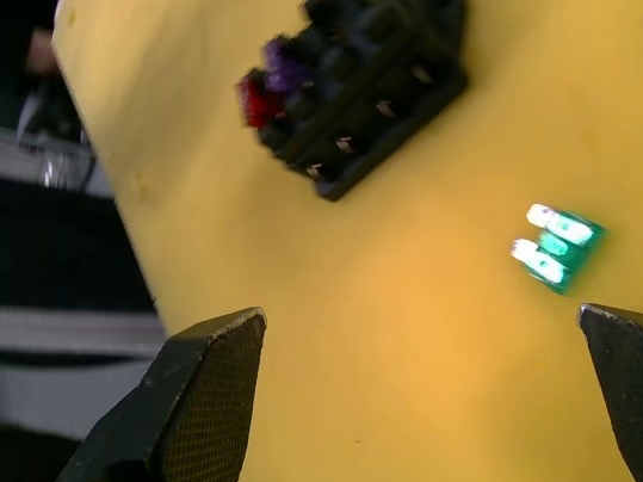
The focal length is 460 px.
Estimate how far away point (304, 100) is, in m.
0.153
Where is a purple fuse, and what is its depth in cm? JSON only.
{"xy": [288, 72], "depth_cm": 15.6}
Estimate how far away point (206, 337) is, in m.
0.076
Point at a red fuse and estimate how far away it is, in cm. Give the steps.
Position in the image: (260, 104)
Edge pixels: (241, 109), (269, 91)
Size in the image = √((269 - 241)² + (109 - 91)²) = 33 px
Real size ≈ 1.2 cm
Depth = focal length × real size / size in the image = 460 × 1.2 / 33 = 16.7 cm
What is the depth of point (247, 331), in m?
0.092
